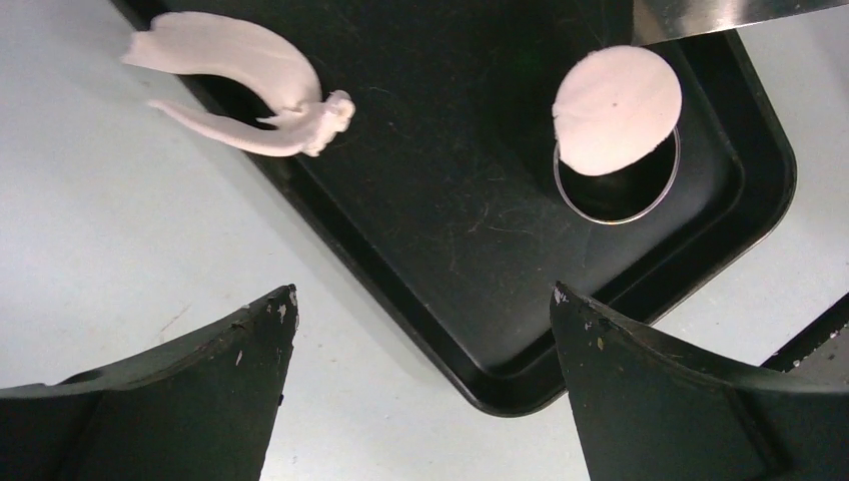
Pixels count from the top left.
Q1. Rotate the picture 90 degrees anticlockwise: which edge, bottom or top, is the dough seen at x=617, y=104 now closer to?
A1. top

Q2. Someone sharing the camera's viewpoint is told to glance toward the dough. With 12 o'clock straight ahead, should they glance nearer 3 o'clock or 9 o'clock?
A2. 3 o'clock

